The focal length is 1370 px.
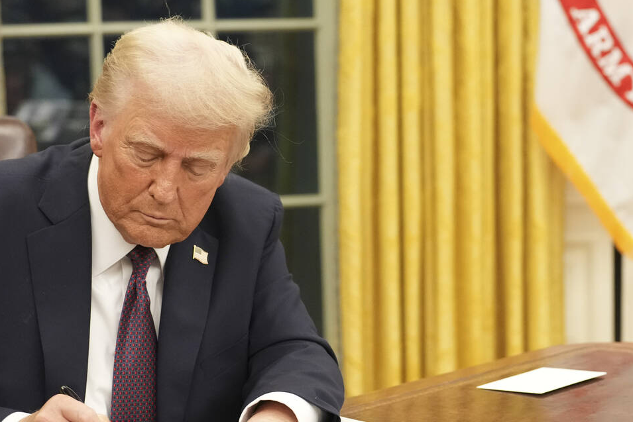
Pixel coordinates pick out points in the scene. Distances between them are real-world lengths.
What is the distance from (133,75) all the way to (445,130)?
2.32 metres

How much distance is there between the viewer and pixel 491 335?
4.41 metres

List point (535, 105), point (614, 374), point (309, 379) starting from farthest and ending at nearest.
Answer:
point (535, 105), point (614, 374), point (309, 379)

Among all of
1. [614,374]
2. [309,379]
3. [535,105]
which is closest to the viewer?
[309,379]

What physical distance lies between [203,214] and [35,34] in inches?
89.5

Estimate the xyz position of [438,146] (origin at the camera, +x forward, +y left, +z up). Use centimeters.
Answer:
(433, -38, 20)

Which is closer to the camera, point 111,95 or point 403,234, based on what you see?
point 111,95

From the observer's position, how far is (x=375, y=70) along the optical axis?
4.36 meters

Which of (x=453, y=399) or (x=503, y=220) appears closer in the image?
(x=453, y=399)

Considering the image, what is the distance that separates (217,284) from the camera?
2.29m

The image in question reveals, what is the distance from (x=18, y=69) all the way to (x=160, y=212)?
238 cm

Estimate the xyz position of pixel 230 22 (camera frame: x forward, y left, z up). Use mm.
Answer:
(4489, 274, 602)

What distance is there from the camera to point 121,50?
2140mm

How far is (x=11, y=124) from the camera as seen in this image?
284 cm

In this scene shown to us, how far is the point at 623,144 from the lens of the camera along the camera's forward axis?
14.3 feet

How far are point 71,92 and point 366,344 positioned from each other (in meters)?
1.22

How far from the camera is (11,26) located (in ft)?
14.1

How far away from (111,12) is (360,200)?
3.24 feet

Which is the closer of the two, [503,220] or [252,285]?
[252,285]

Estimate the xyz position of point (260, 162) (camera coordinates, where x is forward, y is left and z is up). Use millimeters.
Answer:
(4615, 186, 160)

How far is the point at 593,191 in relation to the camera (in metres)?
4.35

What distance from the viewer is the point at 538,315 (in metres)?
4.40

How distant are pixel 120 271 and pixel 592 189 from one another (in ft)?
7.96
